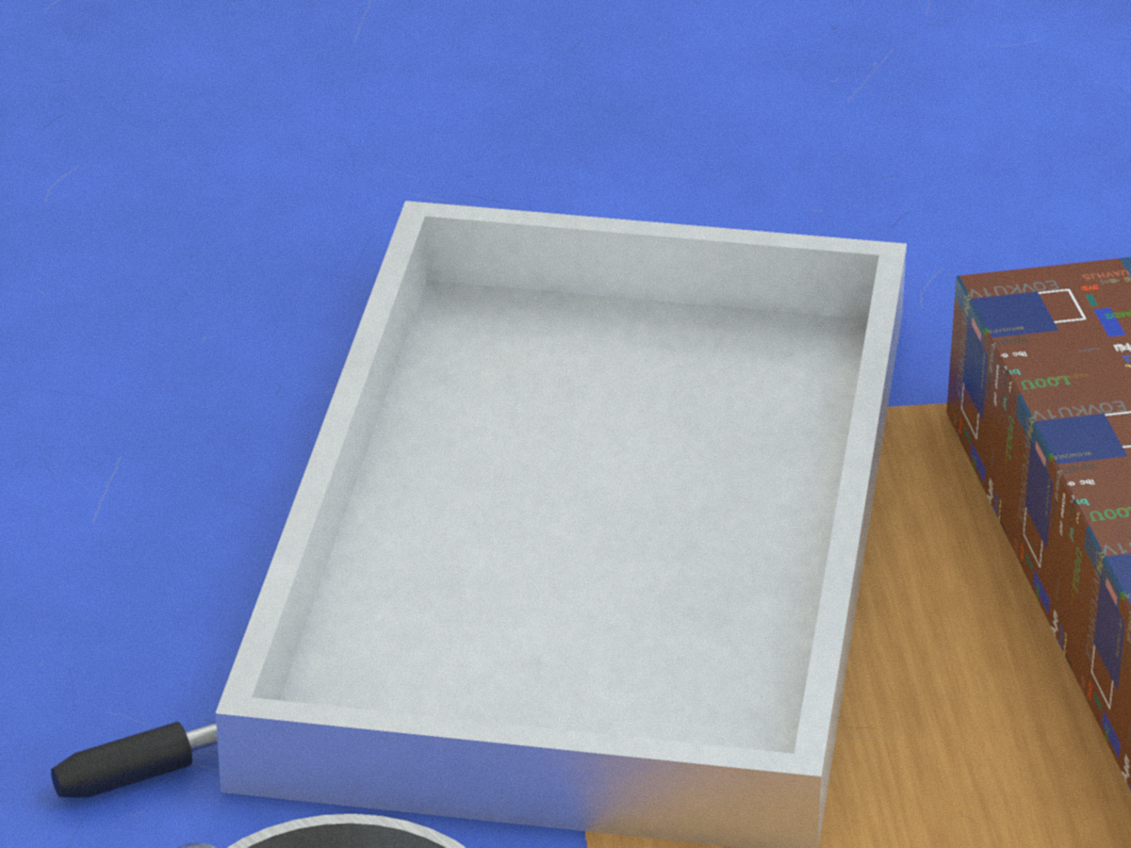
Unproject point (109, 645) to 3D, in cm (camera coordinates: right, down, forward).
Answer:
(-12.7, 6.2, 104.4)

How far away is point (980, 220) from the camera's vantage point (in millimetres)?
1226

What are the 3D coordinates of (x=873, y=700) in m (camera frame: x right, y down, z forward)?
(0.084, 0.076, 1.023)

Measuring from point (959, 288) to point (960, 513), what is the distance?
0.219 ft

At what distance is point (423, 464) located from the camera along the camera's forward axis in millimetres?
1108

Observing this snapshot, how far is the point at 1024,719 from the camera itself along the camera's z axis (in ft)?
3.334

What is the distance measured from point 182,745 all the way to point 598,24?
42.5 cm

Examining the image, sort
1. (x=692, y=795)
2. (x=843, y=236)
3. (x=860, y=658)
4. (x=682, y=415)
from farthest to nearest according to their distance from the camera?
(x=843, y=236) → (x=682, y=415) → (x=860, y=658) → (x=692, y=795)

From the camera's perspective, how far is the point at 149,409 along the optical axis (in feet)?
3.733

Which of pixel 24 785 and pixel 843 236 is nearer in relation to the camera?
pixel 24 785

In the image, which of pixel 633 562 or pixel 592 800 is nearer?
pixel 592 800

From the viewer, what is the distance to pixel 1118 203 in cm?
123.5

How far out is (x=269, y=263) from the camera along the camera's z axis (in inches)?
47.43

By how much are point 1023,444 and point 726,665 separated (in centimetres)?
10.7

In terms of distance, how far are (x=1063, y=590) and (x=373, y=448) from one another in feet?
0.705

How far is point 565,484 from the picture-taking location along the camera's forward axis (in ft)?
3.607

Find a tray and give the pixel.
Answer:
(580, 532)

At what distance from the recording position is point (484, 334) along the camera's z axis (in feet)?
3.819
